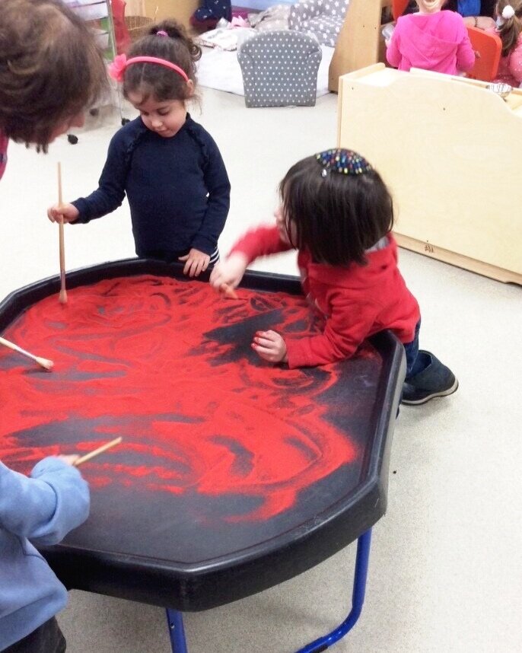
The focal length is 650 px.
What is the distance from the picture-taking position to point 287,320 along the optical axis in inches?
50.8

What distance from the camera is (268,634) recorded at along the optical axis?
1.15m

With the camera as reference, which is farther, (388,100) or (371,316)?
(388,100)

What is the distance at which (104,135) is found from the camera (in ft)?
10.6

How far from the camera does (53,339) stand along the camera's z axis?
123 centimetres

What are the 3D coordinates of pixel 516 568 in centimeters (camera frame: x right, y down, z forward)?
(48, 46, 123)

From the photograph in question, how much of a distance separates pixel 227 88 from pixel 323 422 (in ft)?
10.2

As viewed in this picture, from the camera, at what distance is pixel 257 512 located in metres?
0.86

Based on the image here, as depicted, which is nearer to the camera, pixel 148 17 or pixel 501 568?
pixel 501 568

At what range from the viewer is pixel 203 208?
1.50 metres

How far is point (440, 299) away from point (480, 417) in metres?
0.51

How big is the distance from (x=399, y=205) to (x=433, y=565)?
125cm

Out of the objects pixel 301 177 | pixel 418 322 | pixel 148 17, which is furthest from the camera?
pixel 148 17

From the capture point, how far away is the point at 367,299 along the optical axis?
1135mm

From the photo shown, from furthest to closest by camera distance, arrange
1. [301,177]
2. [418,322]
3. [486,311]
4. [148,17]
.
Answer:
[148,17], [486,311], [418,322], [301,177]

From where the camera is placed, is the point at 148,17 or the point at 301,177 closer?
the point at 301,177

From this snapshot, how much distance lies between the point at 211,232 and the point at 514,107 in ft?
3.31

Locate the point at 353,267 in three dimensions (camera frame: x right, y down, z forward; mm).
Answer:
(161, -102, 1128)

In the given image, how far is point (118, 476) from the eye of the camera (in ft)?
3.05

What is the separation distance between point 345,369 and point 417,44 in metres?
1.81

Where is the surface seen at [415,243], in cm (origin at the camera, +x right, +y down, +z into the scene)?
(53, -28, 220)

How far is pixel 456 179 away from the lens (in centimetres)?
199

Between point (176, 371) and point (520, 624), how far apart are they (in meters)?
0.75
